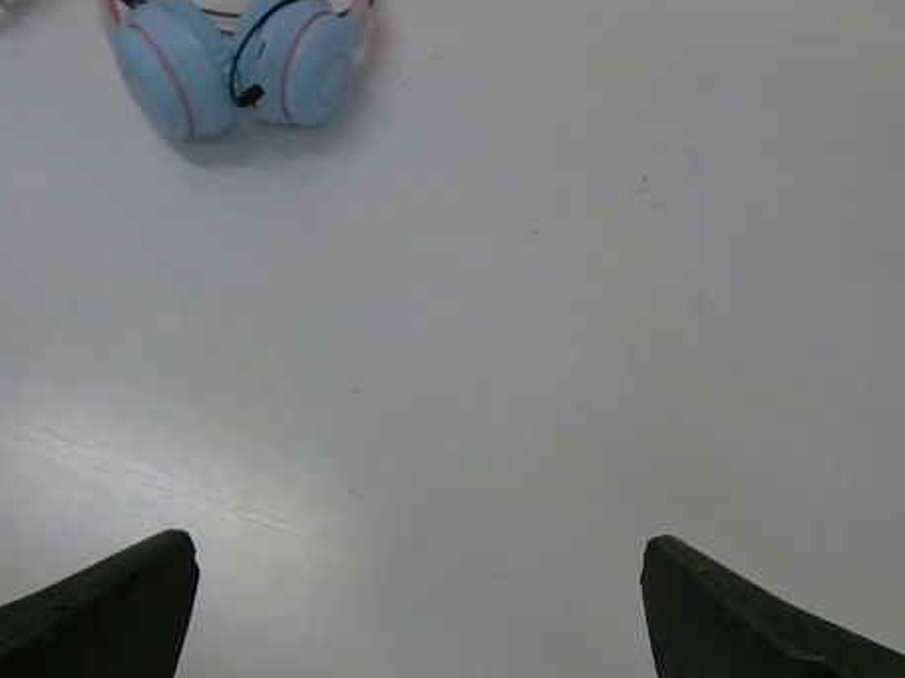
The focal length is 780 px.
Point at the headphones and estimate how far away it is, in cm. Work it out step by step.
Position in the image: (283, 68)
Endpoints: (118, 60), (353, 60)
Size in pixels = 353 - 118 = 235 px
Actual size ≈ 14.1 cm
Distance from the camera = focal length * actual size / size in pixels = 780 * 14.1 / 235 = 46.8 cm
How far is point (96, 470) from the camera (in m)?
0.460
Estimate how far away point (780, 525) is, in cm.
47.5
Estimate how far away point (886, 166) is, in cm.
55.0
